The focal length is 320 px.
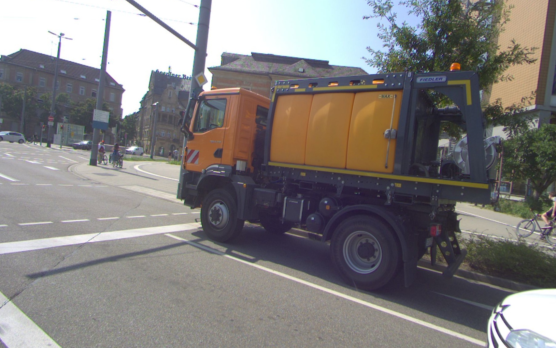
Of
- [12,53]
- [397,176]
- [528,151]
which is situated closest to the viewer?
[397,176]

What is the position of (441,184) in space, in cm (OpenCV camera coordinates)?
(212, 13, 408)

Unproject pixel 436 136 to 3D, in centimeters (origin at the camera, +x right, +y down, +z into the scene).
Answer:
(309, -70, 613)

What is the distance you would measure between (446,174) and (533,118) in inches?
77.9

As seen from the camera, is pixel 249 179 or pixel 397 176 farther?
pixel 249 179

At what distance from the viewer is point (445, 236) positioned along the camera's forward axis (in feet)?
14.8

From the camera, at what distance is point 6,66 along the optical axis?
236 ft

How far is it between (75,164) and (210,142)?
66.5 feet

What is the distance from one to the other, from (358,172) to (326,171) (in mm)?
532

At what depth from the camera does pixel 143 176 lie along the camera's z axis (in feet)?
61.5

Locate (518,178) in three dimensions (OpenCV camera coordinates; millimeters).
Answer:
(16642, 320, 21554)

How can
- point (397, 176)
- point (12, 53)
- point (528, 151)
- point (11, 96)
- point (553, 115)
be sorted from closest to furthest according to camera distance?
1. point (397, 176)
2. point (553, 115)
3. point (528, 151)
4. point (11, 96)
5. point (12, 53)

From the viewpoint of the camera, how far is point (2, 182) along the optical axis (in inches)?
425

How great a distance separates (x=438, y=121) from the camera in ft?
20.0

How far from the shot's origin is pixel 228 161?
6.39 m

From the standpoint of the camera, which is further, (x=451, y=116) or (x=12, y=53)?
(x=12, y=53)

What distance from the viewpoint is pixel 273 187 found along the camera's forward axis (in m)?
6.06

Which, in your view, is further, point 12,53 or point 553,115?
point 12,53

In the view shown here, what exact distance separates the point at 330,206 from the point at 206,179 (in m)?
2.95

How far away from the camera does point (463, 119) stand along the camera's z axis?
5904 millimetres

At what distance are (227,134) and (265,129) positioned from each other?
1.00 metres

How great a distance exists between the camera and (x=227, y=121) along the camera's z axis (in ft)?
21.4

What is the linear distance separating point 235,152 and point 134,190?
27.9ft
